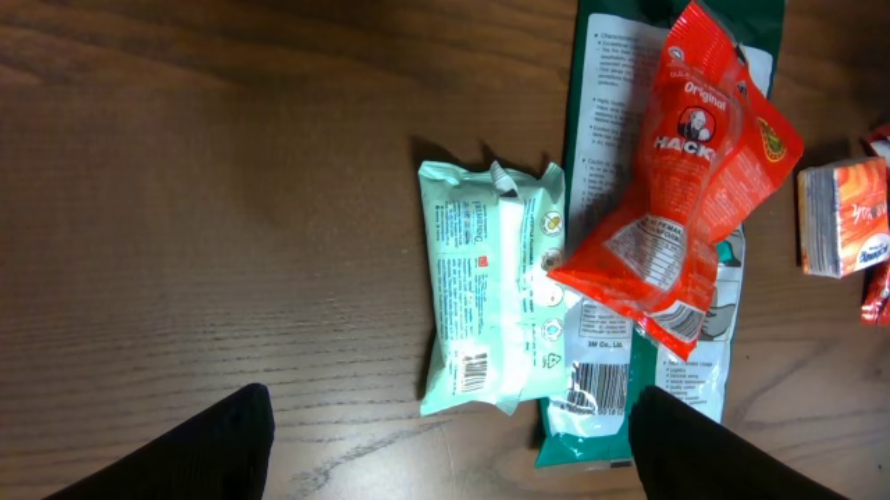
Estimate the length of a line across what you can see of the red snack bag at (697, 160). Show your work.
Physical span ≈ 14.5 cm
Edges: (615, 308), (747, 72)
Span in the image = √((747 - 615)² + (308 - 72)²) = 270 px
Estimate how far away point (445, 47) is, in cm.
23.3
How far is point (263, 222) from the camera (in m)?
0.217
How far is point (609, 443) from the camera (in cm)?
27.5
